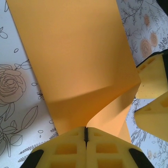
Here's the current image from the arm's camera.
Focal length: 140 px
What's the camera depth reading for the sheet at 75,60? No need to be exact.
13 centimetres.
Is the sheet at 75,60 on the gripper's line, within 2 centimetres?
No.
